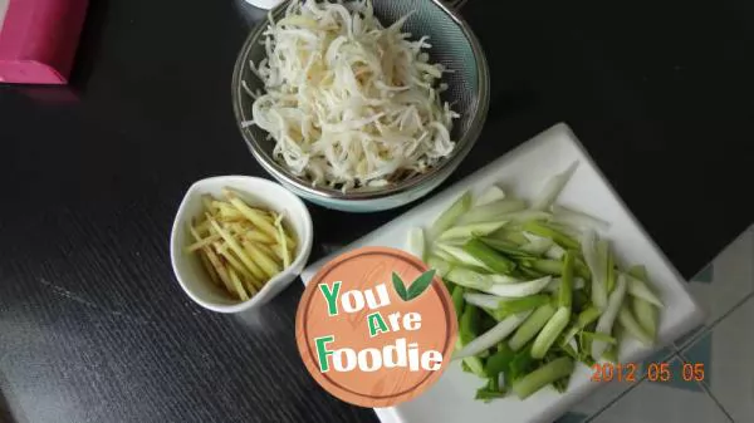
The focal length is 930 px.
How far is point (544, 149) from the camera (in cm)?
67.3
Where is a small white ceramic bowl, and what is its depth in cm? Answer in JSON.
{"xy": [251, 197], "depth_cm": 65.5}
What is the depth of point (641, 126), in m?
0.71
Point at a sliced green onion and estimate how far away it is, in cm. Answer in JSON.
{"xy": [608, 316], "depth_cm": 61.2}
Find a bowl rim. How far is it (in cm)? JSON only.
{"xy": [273, 281], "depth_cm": 61.2}
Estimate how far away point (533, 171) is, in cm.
67.2
